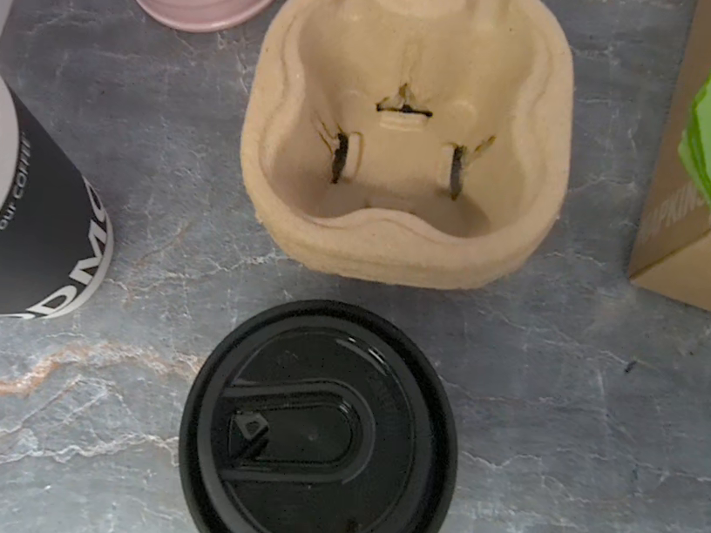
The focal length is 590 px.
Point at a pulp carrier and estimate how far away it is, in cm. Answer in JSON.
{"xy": [408, 131], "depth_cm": 23.9}
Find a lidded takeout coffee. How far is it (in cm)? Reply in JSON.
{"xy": [317, 448], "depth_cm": 18.2}
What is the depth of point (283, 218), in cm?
19.0
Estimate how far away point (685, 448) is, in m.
0.214
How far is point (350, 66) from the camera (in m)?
0.235
